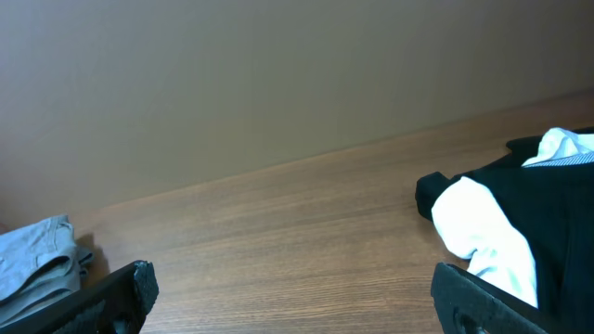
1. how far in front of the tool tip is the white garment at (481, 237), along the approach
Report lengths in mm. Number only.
159
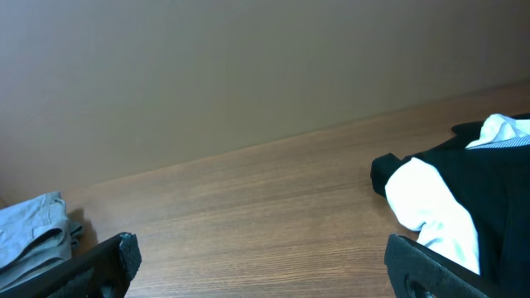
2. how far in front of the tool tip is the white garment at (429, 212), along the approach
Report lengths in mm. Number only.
159
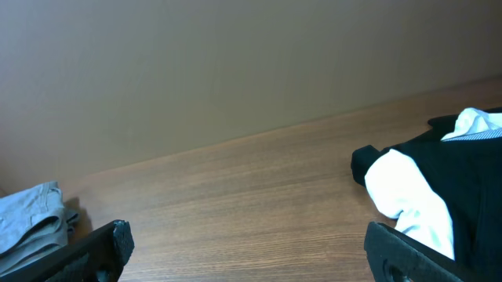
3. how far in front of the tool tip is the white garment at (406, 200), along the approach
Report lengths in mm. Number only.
159
